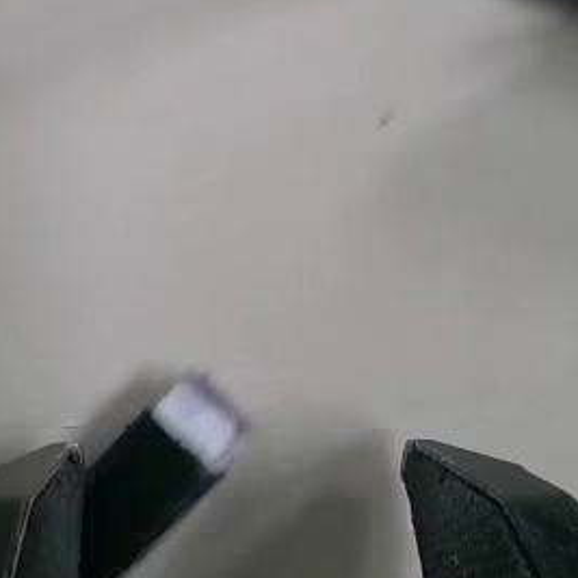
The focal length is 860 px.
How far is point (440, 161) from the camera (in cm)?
11.3
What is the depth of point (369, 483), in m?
0.11
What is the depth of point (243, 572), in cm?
10.9
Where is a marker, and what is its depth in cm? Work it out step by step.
Pixel: (154, 468)
Edges: (104, 450), (176, 522)
Span in pixels = sqrt((176 - 104)**2 + (522 - 450)**2) = 102 px
Actual span ~ 1.4 cm
Depth = focal length * actual span / span in pixels = 860 * 1.4 / 102 = 11.8 cm
